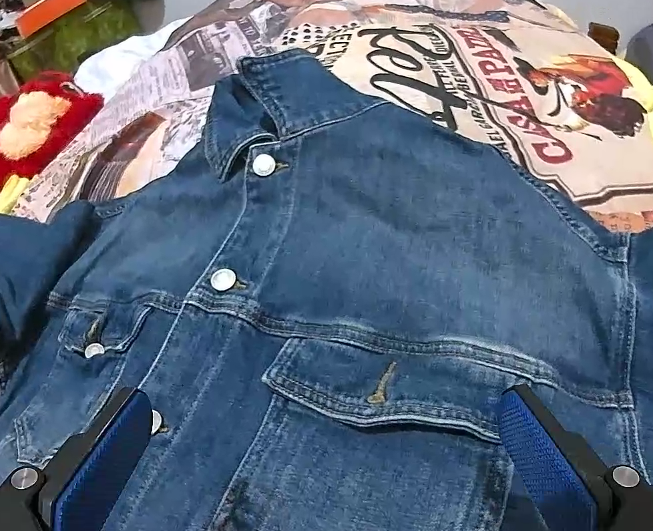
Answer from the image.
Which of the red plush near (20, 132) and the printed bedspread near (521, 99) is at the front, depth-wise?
the printed bedspread
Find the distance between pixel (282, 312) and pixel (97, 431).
0.164 meters
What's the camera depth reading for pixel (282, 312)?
0.244 meters
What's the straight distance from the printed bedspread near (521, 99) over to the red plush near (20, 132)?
0.721 meters
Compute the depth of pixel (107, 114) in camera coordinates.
0.543 meters
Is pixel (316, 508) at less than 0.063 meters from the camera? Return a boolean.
false
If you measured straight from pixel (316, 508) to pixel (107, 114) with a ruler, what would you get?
0.616 meters
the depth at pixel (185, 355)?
0.228 meters
